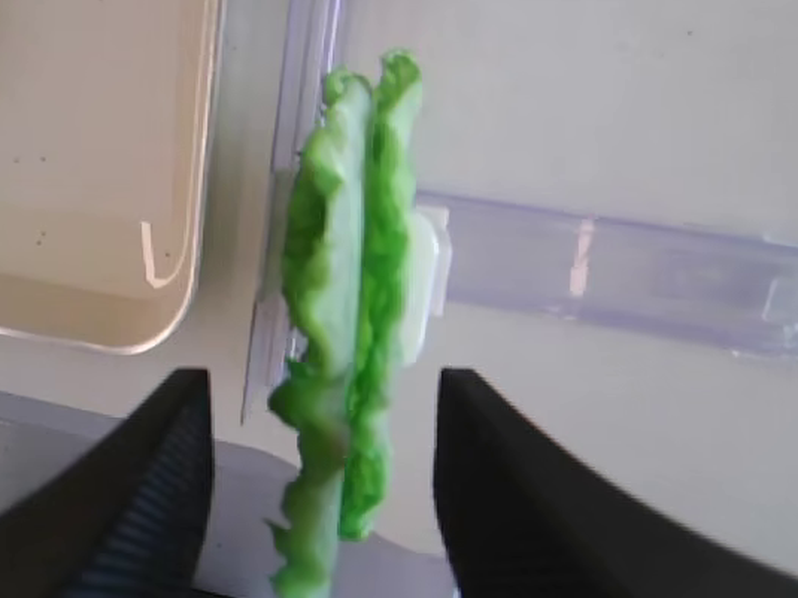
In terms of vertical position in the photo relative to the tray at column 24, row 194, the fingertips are further down.
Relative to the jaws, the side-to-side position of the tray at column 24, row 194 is 10.2 cm left.
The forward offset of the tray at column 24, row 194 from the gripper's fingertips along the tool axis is 14.0 cm.
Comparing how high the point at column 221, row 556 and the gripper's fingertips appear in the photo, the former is lower.
